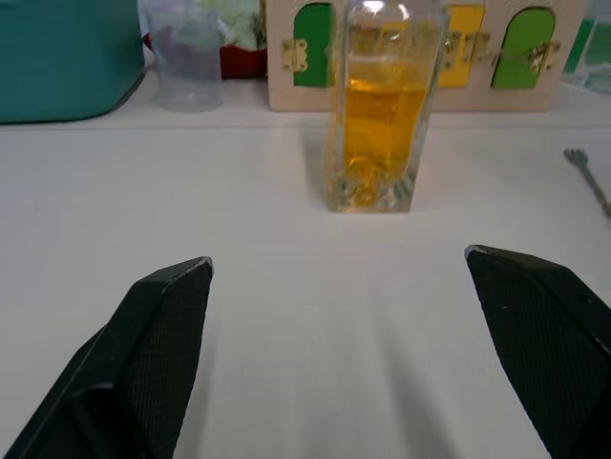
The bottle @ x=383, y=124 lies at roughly 8.4 in from the camera.
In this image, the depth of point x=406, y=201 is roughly 9.3 in.
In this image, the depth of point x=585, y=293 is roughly 2.7 in.
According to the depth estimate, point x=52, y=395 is 2.2 in from the camera.
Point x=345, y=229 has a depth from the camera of 8.9 in.
